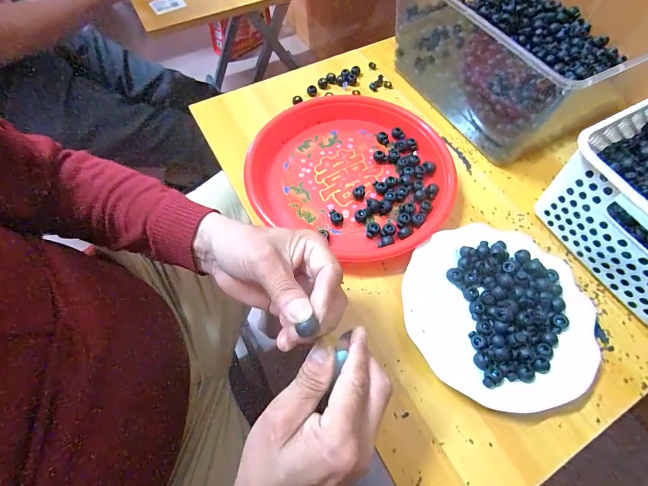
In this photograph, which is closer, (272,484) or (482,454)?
(272,484)

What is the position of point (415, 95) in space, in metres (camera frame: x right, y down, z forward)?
(0.142, -0.231, 0.511)

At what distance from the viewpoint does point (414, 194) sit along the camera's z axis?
404mm

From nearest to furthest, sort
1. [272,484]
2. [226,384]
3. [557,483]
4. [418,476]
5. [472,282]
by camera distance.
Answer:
[272,484] < [418,476] < [472,282] < [226,384] < [557,483]

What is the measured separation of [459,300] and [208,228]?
0.857ft

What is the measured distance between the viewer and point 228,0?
2.073ft

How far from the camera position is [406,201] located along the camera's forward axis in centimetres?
40.2

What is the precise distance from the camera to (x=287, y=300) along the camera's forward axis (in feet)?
0.743

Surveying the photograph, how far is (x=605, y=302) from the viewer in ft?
1.165

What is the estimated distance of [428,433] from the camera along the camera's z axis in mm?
294

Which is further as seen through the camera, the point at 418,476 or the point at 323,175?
the point at 323,175

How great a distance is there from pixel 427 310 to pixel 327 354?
150 millimetres

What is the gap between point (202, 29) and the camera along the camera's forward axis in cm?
121.5

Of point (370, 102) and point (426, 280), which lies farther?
point (370, 102)

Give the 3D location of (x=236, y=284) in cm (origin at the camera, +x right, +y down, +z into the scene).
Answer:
(-7.5, 3.6, 28.0)

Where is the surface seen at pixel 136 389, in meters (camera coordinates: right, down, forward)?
(-0.201, 0.157, 0.350)

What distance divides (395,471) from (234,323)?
25.4 centimetres

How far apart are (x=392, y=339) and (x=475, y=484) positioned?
0.439ft

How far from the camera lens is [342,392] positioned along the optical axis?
21.3cm

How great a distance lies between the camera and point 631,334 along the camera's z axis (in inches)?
13.28

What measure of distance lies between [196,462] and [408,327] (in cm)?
26.3

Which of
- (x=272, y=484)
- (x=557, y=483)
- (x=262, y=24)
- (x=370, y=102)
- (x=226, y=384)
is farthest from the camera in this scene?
(x=262, y=24)

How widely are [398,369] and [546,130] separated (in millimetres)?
401
